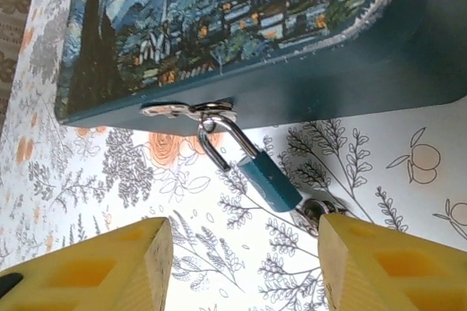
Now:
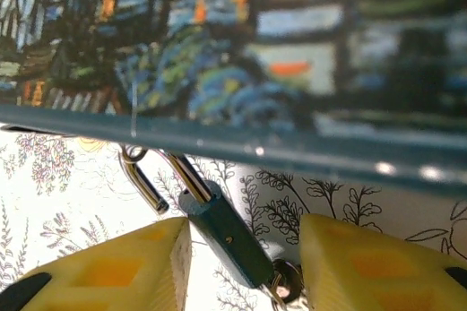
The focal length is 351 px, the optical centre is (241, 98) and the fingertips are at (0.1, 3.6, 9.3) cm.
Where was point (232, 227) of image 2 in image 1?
[272, 170]
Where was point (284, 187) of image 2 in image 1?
[307, 154]
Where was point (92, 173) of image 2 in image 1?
[168, 180]
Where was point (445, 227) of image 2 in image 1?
[408, 153]
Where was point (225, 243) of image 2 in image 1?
[268, 178]
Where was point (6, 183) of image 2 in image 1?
[97, 205]
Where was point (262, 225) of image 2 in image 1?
[295, 183]
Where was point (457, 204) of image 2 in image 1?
[413, 137]
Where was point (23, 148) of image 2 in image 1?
[110, 175]
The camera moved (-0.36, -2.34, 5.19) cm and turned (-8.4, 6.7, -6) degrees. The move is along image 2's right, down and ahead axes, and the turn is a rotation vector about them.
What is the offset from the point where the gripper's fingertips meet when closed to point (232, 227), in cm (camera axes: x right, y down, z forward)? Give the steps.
Match in image 1: (272, 170)
Lens distortion: small
Corrected for the turn = (272, 170) rotated by (8.4, -6.7, 6) degrees = (226, 118)
Parallax in y = 118 − 227 = -109 px
Pixels from centre = 118 − 98 = 20 px
Depth = (focal length × move down − pixels from centre × move ahead) ÷ parallax = (351 × (-2.34) − 20 × 5.19) ÷ (-109) = (-821.34 − 103.8) ÷ (-109) = -925.14 ÷ (-109) = 8.5 cm
Right of the camera = (x − centre x) × depth ÷ focal length = (232 − 241) × 8.5 ÷ 351 = -0.2 cm
Down from the camera = (y − centre y) × depth ÷ focal length = (227 − 98) × 8.5 ÷ 351 = 3.1 cm
Offset = (right, down, depth) − fingertips = (-0.2, 3.1, 8.5) − (0.1, 3.6, 9.3) = (-0.3, -0.5, -0.8) cm
Between the fingers? yes
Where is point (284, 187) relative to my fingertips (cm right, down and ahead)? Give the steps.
Match in image 1: (307, 154)
Lens distortion: small
Corrected for the turn = (307, 154) rotated by (8.4, -6.7, 6) degrees = (261, 106)
Parallax in y = 106 − 187 = -81 px
Pixels from centre = 106 − 98 = 8 px
Depth = (focal length × move down − pixels from centre × move ahead) ÷ parallax = (351 × (-2.34) − 8 × 5.19) ÷ (-81) = (-821.34 − 41.52) ÷ (-81) = -862.86 ÷ (-81) = 10.7 cm
Right of the camera = (x − centre x) × depth ÷ focal length = (284 − 241) × 10.7 ÷ 351 = 1.3 cm
Down from the camera = (y − centre y) × depth ÷ focal length = (187 − 98) × 10.7 ÷ 351 = 2.7 cm
Offset = (right, down, depth) − fingertips = (1.3, 2.7, 10.7) − (0.1, 3.6, 9.3) = (1.2, -0.9, 1.4) cm
Between the fingers? no
